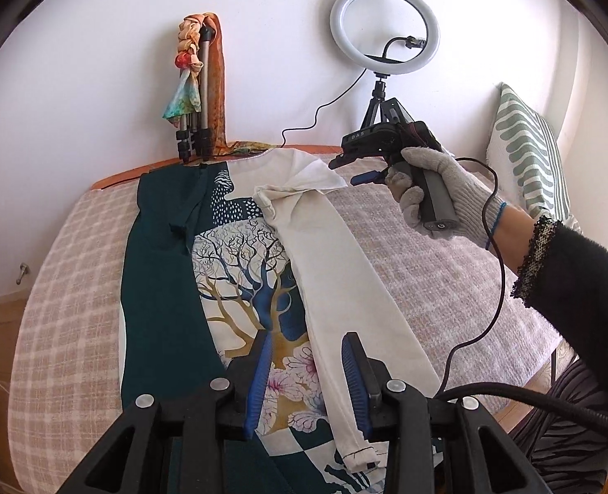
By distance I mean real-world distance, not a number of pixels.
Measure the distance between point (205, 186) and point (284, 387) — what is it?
0.339 meters

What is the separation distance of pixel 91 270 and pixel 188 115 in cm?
35.8

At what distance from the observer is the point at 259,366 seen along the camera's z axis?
0.285 feet

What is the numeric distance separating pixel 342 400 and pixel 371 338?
65mm

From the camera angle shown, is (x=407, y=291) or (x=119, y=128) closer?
(x=407, y=291)

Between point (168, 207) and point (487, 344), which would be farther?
point (168, 207)

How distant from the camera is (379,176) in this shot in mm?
368

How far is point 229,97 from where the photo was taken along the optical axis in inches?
18.87

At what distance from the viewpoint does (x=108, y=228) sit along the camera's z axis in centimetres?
32.1

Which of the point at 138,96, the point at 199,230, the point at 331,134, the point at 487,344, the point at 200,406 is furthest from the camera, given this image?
the point at 331,134

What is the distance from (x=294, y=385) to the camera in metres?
0.182

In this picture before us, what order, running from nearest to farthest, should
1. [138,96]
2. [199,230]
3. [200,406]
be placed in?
[200,406] → [199,230] → [138,96]

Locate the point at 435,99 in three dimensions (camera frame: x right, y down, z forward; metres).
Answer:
(0.395, -0.457, 0.597)

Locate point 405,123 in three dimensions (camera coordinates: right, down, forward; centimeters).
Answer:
(13.2, -16.6, 28.7)

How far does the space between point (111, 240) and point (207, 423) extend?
0.366 metres

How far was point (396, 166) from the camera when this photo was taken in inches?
11.73

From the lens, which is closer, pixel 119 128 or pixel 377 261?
pixel 377 261

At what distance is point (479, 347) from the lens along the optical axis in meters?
0.218

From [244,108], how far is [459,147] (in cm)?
72.8

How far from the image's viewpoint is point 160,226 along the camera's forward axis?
31.1 centimetres

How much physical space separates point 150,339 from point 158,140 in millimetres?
492

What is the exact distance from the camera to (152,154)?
1.647 feet

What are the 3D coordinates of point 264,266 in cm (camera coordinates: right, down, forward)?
(-4.3, 2.1, 27.5)
